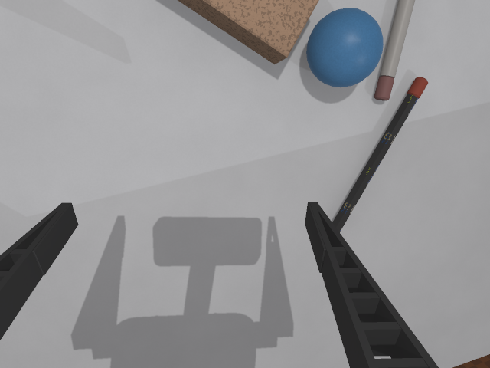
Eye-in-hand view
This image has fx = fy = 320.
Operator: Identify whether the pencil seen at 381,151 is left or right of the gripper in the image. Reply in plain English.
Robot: Relative to the gripper, the pencil seen at 381,151 is on the right.
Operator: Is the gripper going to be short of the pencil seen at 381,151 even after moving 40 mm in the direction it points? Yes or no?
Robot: Yes.
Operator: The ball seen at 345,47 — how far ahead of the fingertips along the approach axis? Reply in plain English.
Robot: The forward distance from the fingertips along the approach axis to the ball seen at 345,47 is 71 mm.
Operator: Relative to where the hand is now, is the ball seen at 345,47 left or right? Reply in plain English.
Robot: To line up with the ball seen at 345,47, the gripper must shift right.
